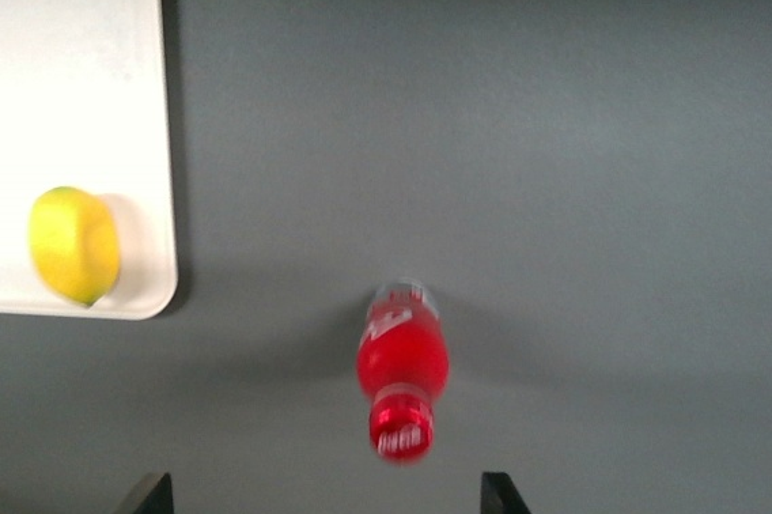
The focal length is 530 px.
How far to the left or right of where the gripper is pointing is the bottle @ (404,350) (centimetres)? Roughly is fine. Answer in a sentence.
To be in line with the bottle @ (404,350), the fingertips should slide 3 centimetres right.

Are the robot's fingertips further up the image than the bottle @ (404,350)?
No.

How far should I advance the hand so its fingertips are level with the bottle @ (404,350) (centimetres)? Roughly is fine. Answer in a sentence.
The bottle @ (404,350) lies ahead of the gripper tips, along the gripper axis, by 11 centimetres.

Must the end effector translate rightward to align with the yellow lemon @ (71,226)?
No

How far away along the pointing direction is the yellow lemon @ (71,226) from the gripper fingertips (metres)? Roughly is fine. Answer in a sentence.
Moving straight along its axis, the tool tip reaches the level of the yellow lemon @ (71,226) after 0.19 metres.

